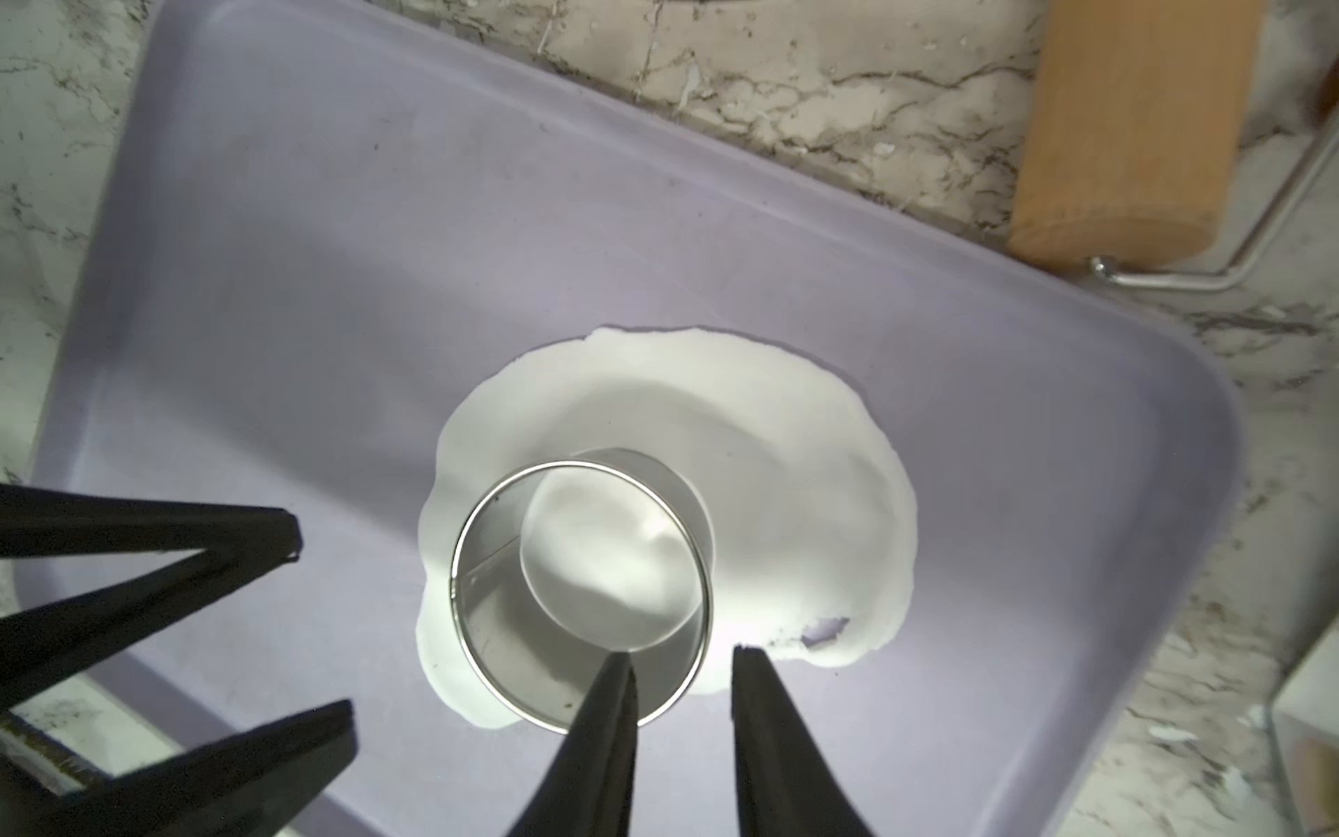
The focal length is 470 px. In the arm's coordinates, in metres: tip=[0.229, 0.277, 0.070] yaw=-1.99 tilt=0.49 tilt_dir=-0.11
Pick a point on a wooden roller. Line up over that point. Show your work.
Wooden roller: pixel (1141, 91)
Where the gripper would land: (698, 604)
Offset right in the picture ≈ 0.102 m
Offset up in the picture ≈ 0.121 m
Picture right, in the arm's axes = (cos(yaw), sin(yaw)) = (cos(-1.99), sin(-1.99)) = (-0.407, -0.913)
Picture up, in the arm's axes = (-sin(yaw), cos(yaw)) = (0.913, -0.407)
Move = offset right × picture right + offset up × picture up = 0.102 × (-0.407, -0.913) + 0.121 × (0.913, -0.407) = (0.069, -0.142) m
New position = tip + move = (0.229, 0.277) + (0.069, -0.142) = (0.298, 0.135) m
Length of the move = √(0.069² + (-0.142)²) = 0.158 m
Lined up before moving (within 0.02 m)? 0.158 ≥ 0.02, so no
